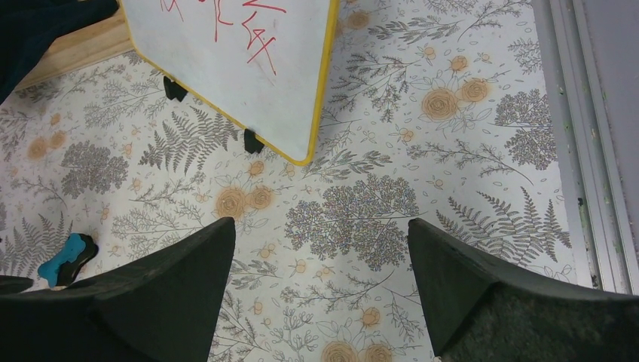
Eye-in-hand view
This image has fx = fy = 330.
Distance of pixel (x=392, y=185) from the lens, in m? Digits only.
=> 0.365
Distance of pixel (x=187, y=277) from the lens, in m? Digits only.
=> 0.097
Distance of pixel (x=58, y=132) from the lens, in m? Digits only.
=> 0.510
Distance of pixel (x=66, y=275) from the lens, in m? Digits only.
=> 0.426
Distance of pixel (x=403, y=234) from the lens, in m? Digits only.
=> 0.350
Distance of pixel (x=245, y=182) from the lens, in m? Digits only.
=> 0.410
